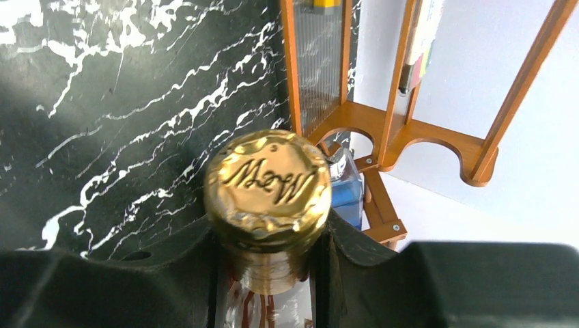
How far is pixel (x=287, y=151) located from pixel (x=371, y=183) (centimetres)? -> 35.7 centimetres
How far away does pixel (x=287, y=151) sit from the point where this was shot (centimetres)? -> 8.3 centimetres
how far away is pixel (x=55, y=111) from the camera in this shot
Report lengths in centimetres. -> 21.4 centimetres
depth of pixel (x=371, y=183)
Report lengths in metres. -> 0.420 metres
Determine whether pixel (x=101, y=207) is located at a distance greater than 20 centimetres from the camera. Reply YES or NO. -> YES
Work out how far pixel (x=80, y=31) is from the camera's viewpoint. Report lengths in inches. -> 8.2 inches
